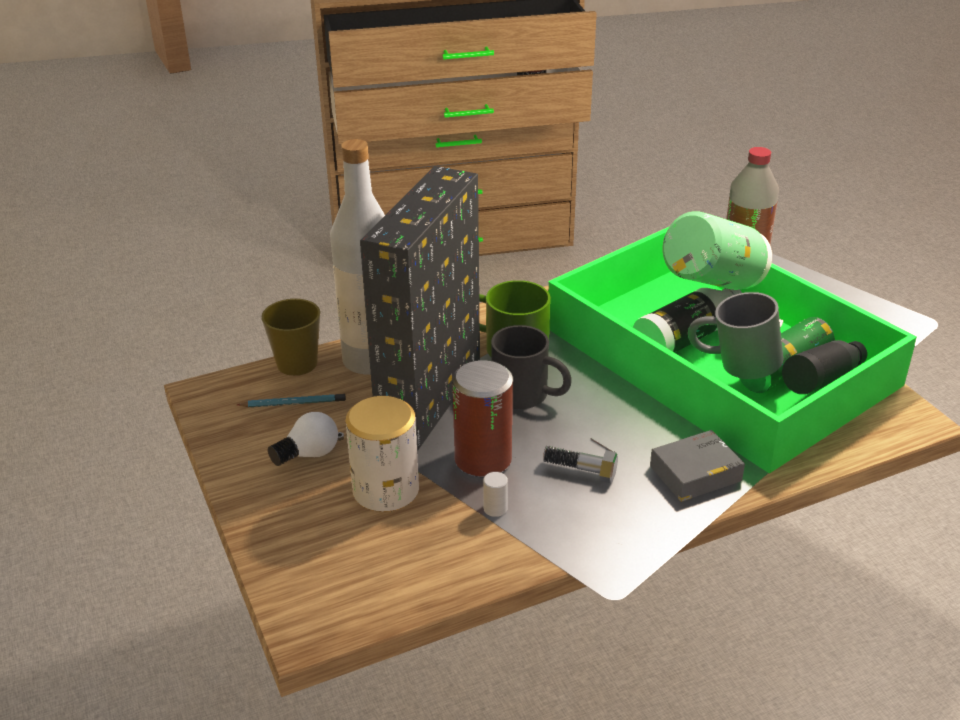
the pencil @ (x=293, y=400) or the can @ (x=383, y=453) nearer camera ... can
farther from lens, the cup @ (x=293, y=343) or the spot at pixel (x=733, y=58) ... spot at pixel (x=733, y=58)
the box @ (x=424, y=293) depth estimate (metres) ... 1.2
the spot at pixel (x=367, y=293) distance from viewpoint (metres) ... 1.2
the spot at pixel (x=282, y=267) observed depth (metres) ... 2.9
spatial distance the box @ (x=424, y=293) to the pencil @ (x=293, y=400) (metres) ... 0.3
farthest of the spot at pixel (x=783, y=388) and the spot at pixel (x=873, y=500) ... spot at pixel (x=873, y=500)
